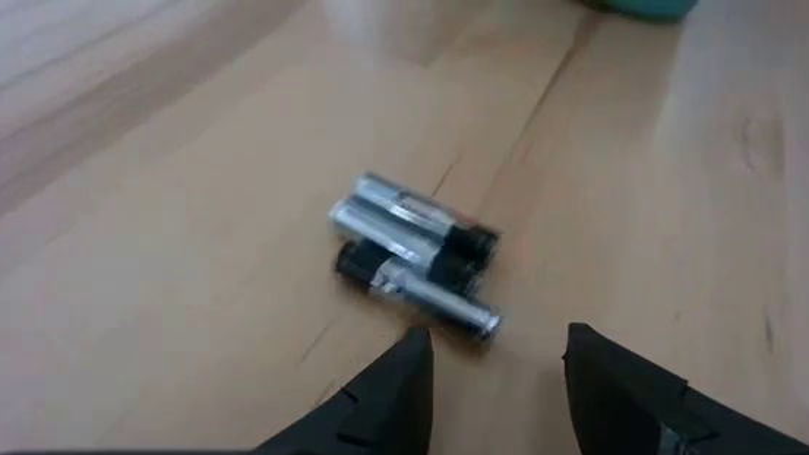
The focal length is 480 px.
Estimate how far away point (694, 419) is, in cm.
6.3
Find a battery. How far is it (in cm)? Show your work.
Position in the image: (370, 265)
Edges: (340, 250), (492, 335)
Apparent size = √((492 − 340)² + (335 − 250)²) = 174 px
Real size ≈ 4.3 cm
Distance = focal length × real size / apparent size = 480 × 4.3 / 174 = 11.9 cm
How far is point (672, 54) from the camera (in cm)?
21.6
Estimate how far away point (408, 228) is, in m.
0.124
